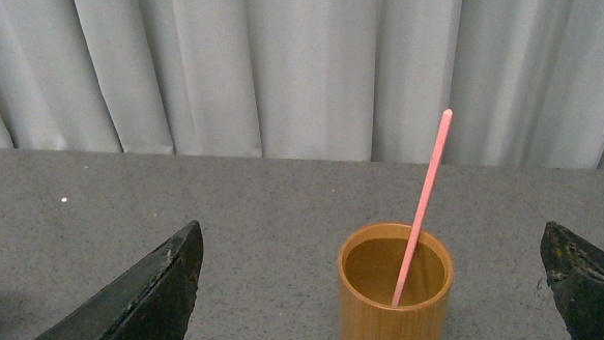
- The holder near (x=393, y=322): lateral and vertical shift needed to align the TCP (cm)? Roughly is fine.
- 3 cm right, 17 cm down
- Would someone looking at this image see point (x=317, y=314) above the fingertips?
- No
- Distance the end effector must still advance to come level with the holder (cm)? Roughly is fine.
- Approximately 10 cm
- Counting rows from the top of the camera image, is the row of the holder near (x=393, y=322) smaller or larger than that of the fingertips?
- Larger
